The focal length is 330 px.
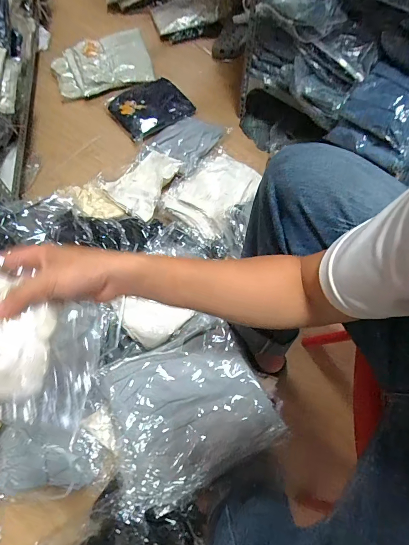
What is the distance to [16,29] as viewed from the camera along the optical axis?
101.9 centimetres

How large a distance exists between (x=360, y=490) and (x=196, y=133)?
98.4 cm

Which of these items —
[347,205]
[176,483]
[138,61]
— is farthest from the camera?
[138,61]

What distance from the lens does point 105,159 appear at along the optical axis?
1.06 meters

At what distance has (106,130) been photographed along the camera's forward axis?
108.8 centimetres

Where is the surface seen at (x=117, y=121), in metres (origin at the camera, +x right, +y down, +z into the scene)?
(-0.292, -0.505, 1.102)

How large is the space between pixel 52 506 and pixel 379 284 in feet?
2.54

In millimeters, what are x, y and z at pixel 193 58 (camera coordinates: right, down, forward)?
(-43, -806, 1259)

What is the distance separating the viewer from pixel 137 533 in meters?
0.55

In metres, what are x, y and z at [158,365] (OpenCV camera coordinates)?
(-0.083, 0.169, 0.581)

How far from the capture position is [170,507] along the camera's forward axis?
19.63 inches

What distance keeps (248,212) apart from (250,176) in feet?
0.55

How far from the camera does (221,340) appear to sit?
0.58m

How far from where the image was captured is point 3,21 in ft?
2.95

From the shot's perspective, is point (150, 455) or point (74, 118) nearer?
point (150, 455)

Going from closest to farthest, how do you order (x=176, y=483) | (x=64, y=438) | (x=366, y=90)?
(x=176, y=483)
(x=64, y=438)
(x=366, y=90)

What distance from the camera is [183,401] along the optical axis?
0.54 meters

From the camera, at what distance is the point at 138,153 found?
1.03m

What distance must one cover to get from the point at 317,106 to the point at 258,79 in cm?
21.5

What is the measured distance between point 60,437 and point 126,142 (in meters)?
0.88

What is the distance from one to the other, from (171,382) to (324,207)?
1.212 ft

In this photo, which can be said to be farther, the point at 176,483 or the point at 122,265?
the point at 176,483

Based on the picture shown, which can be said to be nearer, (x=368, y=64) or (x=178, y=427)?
(x=178, y=427)
